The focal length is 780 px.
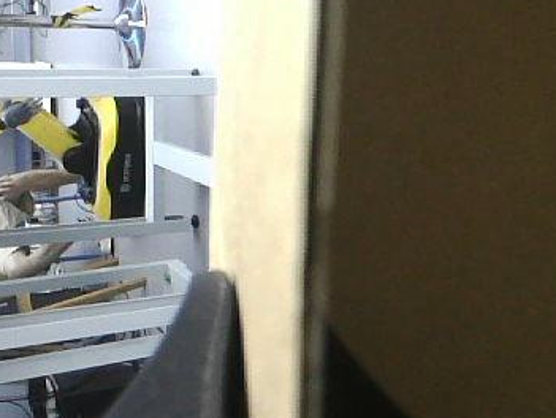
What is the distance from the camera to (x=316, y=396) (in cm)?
8.4

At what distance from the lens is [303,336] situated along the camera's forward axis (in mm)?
86

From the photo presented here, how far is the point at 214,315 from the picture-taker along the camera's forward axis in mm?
102

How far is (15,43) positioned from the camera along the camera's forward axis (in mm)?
3904

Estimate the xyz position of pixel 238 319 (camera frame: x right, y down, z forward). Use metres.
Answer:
(-0.005, 0.014, 0.104)

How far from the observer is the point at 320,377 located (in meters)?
0.087

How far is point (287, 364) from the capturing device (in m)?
0.090

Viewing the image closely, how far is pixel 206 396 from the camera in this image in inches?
3.31

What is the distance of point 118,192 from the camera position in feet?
7.599

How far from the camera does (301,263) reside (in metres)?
0.084
